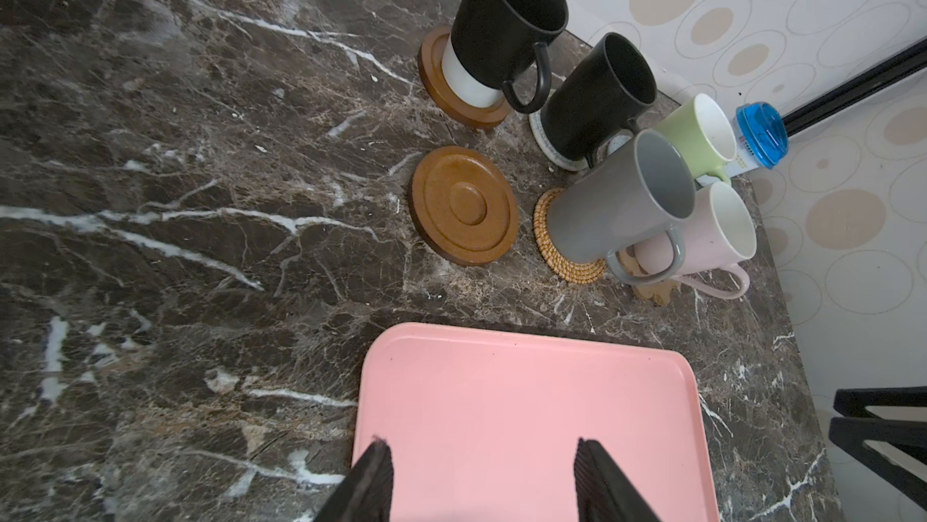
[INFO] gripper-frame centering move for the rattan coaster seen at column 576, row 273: 0.105 metres right and 0.082 metres down
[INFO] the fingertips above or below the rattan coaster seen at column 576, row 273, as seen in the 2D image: below
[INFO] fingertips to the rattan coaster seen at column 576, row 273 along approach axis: 0.265 metres
